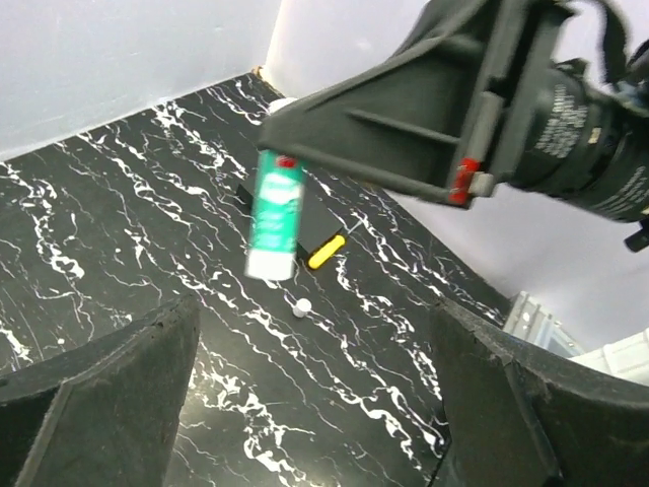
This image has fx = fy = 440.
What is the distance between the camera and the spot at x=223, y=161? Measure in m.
0.74 m
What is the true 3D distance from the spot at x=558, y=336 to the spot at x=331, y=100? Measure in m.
0.84 m
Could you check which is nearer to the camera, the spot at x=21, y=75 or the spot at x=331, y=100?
the spot at x=331, y=100
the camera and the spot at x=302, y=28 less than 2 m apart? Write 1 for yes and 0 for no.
1
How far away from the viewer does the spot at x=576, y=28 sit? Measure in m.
0.60 m
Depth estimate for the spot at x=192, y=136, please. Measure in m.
0.74 m
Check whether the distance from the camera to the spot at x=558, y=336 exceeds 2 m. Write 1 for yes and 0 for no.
0
